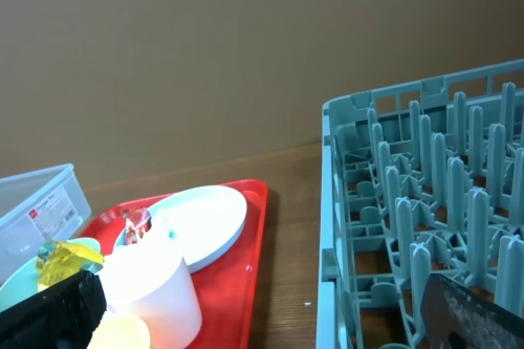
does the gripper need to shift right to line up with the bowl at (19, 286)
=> No.
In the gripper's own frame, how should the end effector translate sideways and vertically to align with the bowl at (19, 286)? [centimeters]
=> 28.8 left, 22.7 down
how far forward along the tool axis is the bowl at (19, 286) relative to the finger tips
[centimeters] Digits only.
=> 23.0
